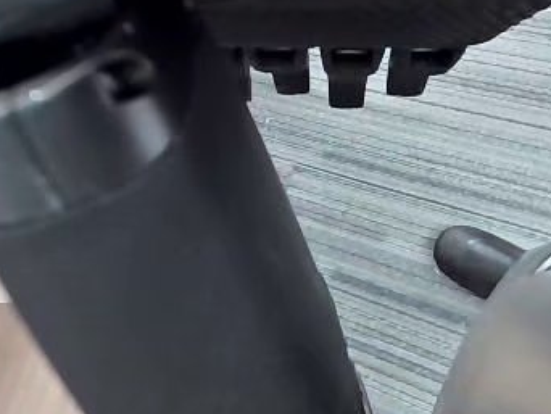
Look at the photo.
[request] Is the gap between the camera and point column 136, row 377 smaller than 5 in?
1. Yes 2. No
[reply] 1.
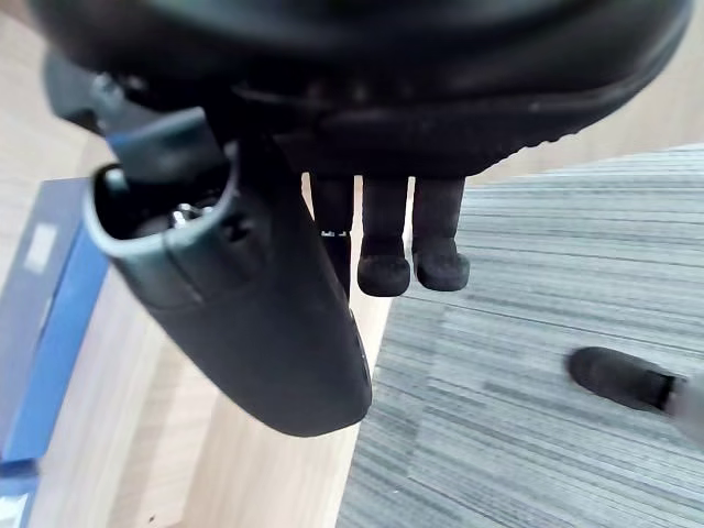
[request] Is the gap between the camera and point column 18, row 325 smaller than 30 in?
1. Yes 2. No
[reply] 1.
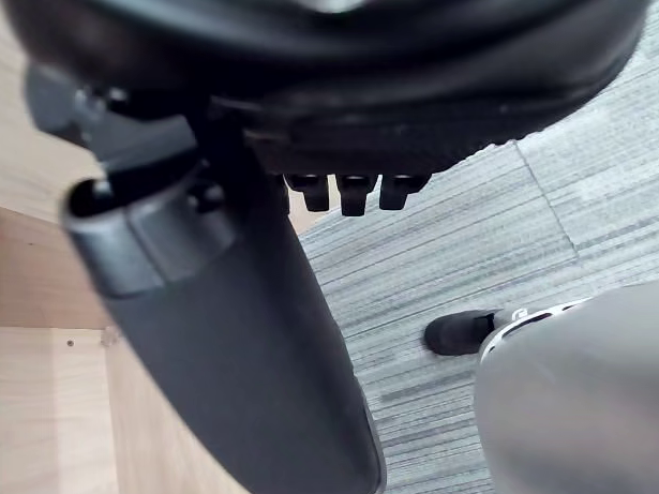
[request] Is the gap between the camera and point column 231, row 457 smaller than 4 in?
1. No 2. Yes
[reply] 2.
